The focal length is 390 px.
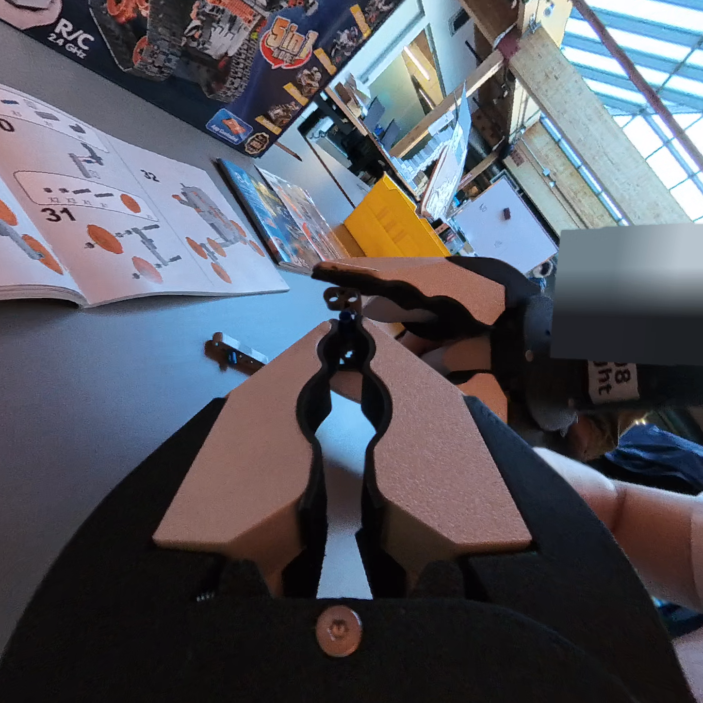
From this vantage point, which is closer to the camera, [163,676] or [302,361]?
[163,676]

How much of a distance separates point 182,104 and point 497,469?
405 millimetres

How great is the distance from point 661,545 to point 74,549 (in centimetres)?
45.2

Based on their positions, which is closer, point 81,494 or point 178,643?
point 178,643

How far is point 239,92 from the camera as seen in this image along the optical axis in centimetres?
37.3

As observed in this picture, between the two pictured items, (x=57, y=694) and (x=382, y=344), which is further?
(x=382, y=344)

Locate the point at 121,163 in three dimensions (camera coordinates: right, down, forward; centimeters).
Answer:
(-14.0, -11.4, 24.0)

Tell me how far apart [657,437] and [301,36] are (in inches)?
58.97

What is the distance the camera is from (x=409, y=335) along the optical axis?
22.5cm

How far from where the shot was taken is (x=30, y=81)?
222 millimetres

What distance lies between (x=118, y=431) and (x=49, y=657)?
10.4 centimetres

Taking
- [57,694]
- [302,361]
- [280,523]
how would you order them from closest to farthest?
1. [57,694]
2. [280,523]
3. [302,361]

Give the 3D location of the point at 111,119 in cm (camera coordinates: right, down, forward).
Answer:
(-16.3, -15.8, 26.8)

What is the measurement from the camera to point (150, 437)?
15.2 cm

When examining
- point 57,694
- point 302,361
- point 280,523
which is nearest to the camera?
point 57,694

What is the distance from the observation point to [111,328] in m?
0.17

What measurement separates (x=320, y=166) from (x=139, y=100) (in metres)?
0.52

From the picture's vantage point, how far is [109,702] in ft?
0.14

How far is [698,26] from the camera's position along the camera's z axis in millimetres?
4830

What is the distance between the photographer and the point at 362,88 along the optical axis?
10.005 ft

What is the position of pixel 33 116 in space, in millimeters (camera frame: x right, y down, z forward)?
(-157, -116, 195)

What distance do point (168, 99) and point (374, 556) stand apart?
0.39 meters

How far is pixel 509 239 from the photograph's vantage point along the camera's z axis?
3.78 meters
